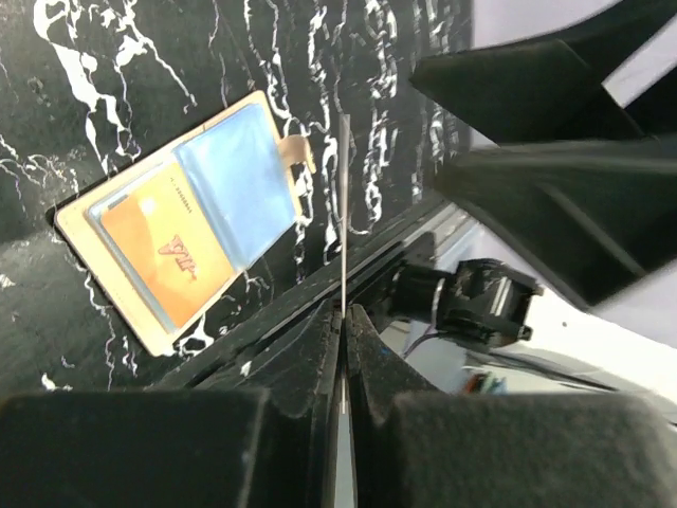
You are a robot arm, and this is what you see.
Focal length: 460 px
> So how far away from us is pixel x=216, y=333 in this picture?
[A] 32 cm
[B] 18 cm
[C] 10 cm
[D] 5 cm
A
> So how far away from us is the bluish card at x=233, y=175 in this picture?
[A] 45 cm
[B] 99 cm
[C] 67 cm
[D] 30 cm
D
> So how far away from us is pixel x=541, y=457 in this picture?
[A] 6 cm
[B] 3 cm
B
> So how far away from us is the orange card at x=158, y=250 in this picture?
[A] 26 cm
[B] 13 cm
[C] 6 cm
A
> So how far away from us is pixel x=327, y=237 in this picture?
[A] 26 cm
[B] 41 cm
B
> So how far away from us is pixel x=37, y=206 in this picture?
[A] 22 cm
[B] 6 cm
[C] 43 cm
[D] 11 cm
A
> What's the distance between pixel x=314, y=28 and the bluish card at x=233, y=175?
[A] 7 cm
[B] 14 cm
B
